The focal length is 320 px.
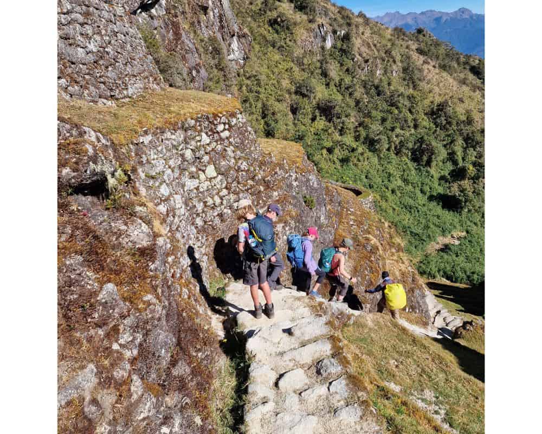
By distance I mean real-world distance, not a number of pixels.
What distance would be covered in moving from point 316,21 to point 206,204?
41589 millimetres

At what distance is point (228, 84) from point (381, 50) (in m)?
30.7

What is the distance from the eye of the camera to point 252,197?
10.6m

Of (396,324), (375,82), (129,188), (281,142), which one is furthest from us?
(375,82)

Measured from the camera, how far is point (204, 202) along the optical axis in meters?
9.30

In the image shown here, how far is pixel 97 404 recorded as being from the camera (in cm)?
404

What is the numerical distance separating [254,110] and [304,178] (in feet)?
61.2

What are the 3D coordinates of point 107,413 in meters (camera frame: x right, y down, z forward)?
(-2.08, 2.49, 4.12)

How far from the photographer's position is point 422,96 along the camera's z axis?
43500mm

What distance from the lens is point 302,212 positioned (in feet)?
40.6

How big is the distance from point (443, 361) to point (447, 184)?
32.0 meters

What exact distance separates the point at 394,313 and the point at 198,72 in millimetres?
19125

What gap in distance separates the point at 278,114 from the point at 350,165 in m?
8.61

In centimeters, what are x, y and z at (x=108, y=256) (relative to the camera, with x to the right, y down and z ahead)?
(-262, 64, 525)

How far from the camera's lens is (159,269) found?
19.2 feet

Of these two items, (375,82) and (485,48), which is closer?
(485,48)

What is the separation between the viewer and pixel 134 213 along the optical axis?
6.05 metres

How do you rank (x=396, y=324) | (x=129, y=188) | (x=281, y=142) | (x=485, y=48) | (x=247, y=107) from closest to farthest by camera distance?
(x=485, y=48)
(x=129, y=188)
(x=396, y=324)
(x=281, y=142)
(x=247, y=107)

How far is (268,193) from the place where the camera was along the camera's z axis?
11.3m

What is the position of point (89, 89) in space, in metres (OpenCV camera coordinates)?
(-4.99, -3.52, 8.95)

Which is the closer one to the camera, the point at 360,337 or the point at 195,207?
the point at 360,337

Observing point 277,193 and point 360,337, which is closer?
point 360,337

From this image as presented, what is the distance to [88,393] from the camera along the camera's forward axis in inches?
158
